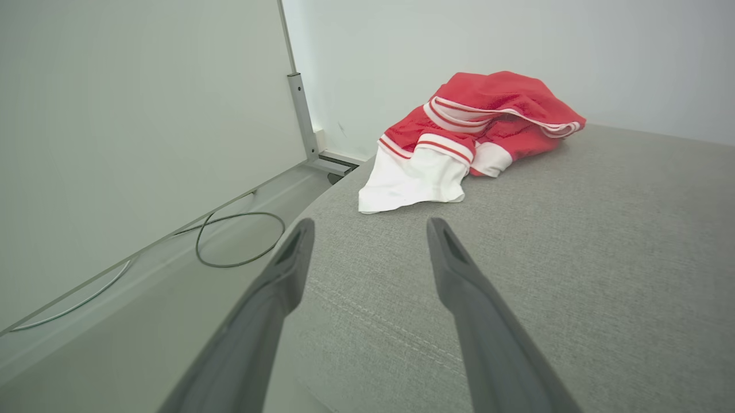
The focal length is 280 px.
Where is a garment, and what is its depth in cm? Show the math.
Location: (494, 119)
Opposite edges: (433, 96), (477, 174)
Apparent size = sqrt((477 - 433)**2 + (174 - 96)**2) = 90 px
Physical size ~ 10.9 cm
Distance from the camera = focal length * physical size / apparent size = 280 * 10.9 / 90 = 33.9 cm
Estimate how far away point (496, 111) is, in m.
0.322
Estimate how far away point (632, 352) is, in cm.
17.3
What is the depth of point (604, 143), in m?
0.351
